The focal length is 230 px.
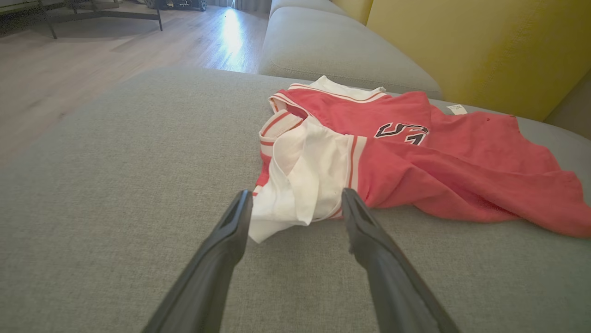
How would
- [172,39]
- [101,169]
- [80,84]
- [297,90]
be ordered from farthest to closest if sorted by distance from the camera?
[172,39] > [80,84] > [297,90] > [101,169]

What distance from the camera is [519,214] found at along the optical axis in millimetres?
223

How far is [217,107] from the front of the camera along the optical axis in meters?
0.31

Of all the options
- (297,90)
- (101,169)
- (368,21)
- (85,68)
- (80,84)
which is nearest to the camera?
(101,169)

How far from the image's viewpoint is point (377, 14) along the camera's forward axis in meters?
1.28

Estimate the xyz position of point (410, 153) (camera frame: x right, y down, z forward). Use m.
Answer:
(0.115, -0.022, 0.225)

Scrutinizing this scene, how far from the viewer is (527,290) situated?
18.6 cm

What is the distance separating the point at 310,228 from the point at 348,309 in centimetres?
6.6

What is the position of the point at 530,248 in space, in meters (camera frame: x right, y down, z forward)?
(0.235, 0.072, 0.212)

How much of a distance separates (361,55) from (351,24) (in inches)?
23.85

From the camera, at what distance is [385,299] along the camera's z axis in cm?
6.3

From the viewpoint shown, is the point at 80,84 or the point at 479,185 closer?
the point at 479,185

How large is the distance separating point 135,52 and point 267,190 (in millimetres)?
1806

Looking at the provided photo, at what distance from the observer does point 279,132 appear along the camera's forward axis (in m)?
0.23

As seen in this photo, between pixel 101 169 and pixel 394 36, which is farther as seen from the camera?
pixel 394 36

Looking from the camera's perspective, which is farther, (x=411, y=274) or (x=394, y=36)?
(x=394, y=36)

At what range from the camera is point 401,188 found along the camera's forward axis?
0.628ft

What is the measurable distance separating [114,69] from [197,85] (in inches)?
50.09

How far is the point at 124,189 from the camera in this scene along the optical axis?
0.646 feet

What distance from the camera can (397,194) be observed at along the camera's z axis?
0.20 m

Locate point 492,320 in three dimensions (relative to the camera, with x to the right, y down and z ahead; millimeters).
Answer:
(157, 115, 170)

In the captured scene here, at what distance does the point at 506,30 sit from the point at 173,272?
0.86m

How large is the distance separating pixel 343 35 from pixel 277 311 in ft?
3.25
